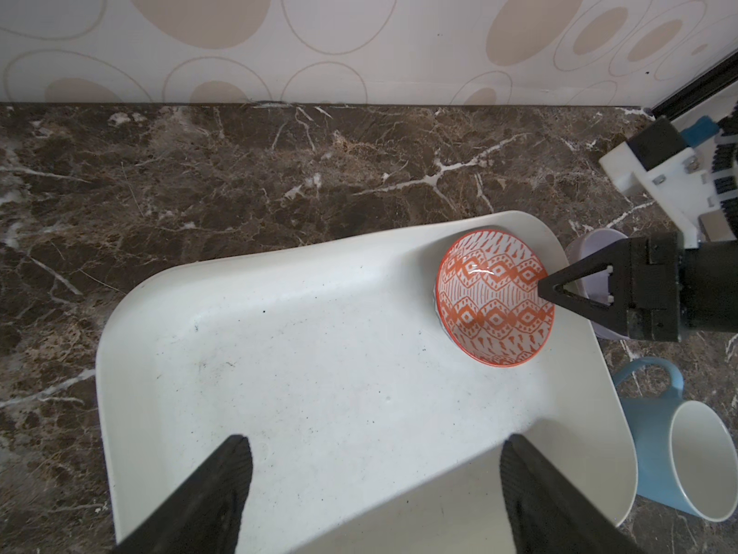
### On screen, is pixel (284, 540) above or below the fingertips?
below

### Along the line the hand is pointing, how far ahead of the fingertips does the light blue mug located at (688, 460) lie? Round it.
around 12 cm

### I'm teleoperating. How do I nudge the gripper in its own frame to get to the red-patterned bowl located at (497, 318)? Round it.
12 cm to the right, then 8 cm down, then 19 cm forward

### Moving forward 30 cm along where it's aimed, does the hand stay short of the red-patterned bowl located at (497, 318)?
no

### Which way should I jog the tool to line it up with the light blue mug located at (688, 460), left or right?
right

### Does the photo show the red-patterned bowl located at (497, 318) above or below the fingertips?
above

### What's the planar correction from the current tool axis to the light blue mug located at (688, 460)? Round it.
29 cm to the right, then 18 cm down

